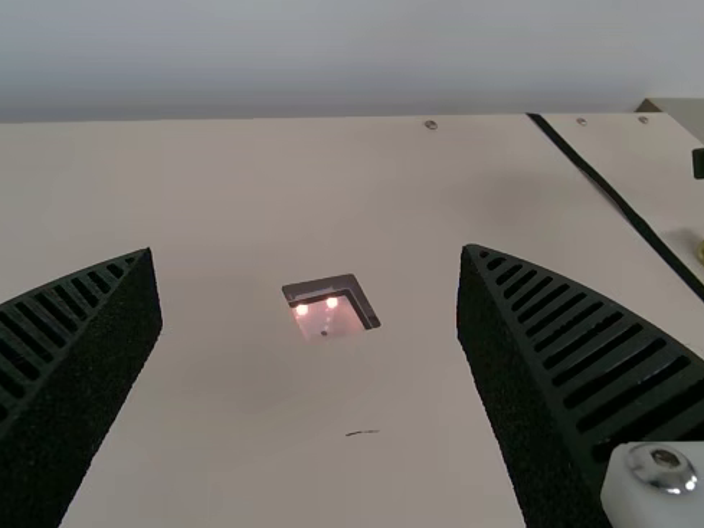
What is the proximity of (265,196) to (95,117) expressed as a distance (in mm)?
188

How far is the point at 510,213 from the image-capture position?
1.837 ft

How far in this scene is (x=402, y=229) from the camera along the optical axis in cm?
49.6

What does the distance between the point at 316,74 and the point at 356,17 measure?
2.78 inches

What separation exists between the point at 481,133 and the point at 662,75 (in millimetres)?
435

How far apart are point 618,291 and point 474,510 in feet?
0.931

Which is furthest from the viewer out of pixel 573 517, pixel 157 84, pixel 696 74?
pixel 696 74

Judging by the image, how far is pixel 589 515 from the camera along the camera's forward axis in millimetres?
72

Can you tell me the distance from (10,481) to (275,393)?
0.926 feet

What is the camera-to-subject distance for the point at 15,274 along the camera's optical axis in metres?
0.356

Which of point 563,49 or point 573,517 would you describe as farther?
point 563,49

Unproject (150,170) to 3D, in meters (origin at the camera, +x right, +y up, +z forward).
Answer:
(-0.165, 0.076, 0.455)

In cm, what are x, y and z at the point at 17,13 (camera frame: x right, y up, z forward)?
(-25.6, 19.2, 42.1)

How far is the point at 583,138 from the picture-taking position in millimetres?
712

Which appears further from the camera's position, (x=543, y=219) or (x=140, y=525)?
(x=543, y=219)

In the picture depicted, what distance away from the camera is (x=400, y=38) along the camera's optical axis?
2.013ft

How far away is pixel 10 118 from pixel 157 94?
5.01 inches

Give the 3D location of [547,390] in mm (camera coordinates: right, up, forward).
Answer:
(30, -20, 87)

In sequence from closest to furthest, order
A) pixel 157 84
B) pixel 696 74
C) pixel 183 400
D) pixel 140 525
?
pixel 140 525 → pixel 183 400 → pixel 157 84 → pixel 696 74

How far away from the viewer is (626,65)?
819mm

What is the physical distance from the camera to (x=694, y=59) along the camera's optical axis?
0.880m

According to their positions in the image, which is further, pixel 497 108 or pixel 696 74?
pixel 696 74

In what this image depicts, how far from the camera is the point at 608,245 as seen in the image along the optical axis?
22.60 inches
